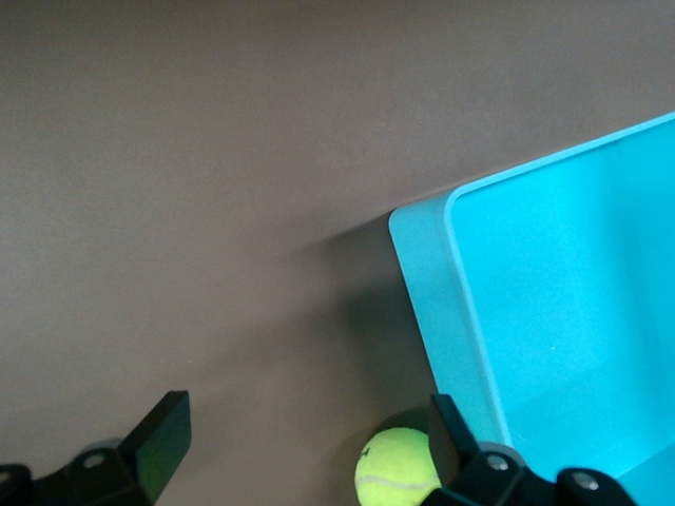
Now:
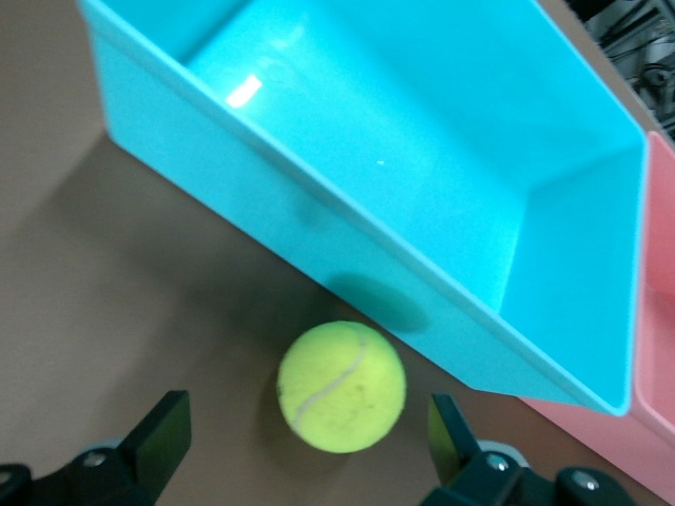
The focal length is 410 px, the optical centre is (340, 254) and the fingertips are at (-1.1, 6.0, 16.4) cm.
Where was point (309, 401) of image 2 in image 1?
[379, 480]
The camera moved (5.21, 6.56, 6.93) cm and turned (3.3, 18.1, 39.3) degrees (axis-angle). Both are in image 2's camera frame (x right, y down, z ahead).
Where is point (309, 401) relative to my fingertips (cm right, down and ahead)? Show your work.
Match in image 1: (379, 480)
Lens distortion: small
Corrected for the turn = (379, 480) rotated by (-3.3, -18.1, -39.3) degrees = (401, 467)
Disparity in x = 401 − 309 = 92 px
Pixels from centre = 401 − 340 = 61 px
Depth = (focal length × move right − pixels from centre × move ahead) ÷ disparity = (410 × 5.21 − 61 × 6.93) ÷ 92 = (2136.1 − 422.73) ÷ 92 = 1713.37 ÷ 92 = 18.6 cm
Right of the camera = (x − centre x) × depth ÷ focal length = (309 − 340) × 18.6 ÷ 410 = -1.4 cm
Down from the camera = (y − centre y) × depth ÷ focal length = (401 − 254) × 18.6 ÷ 410 = 6.7 cm
From the fingertips = (right, down, depth) − fingertips = (-1.4, 6.7, 18.6) − (-1.1, 6.0, 16.4) = (-0.3, 0.7, 2.2) cm
Between the fingers? no
